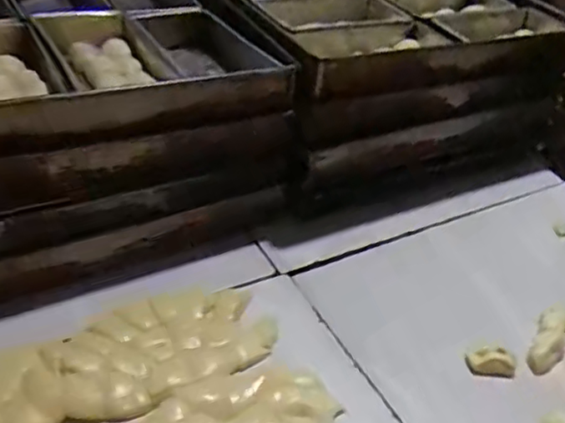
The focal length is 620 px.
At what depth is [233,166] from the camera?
75.7cm

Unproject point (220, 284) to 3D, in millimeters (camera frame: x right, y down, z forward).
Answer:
(-70, 86, 725)

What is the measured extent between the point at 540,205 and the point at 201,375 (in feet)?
1.768

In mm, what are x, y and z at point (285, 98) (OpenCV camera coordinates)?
(5, -126, 707)

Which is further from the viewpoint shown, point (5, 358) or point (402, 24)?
point (402, 24)

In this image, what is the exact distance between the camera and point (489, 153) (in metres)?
0.913

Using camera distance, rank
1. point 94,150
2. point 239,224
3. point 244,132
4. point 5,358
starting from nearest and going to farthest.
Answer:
point 5,358 < point 94,150 < point 244,132 < point 239,224

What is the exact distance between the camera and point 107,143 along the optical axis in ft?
2.159

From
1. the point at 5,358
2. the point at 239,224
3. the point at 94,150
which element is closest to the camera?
the point at 5,358

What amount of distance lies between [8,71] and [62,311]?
27.7 centimetres

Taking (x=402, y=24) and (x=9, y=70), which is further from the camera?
(x=402, y=24)

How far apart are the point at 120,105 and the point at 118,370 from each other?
26.1 cm

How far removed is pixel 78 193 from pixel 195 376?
23.4 cm

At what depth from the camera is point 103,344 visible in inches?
24.30

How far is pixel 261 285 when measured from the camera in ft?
2.387

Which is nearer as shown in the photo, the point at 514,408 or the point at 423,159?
the point at 514,408

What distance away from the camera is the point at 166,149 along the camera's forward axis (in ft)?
2.332

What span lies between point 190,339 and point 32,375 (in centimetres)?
14.6

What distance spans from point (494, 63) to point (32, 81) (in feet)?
1.916

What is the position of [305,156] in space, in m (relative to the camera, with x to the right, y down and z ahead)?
(0.030, -0.069, 0.785)

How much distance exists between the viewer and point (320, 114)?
2.468 ft

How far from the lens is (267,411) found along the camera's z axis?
0.581m

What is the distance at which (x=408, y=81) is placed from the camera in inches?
30.95
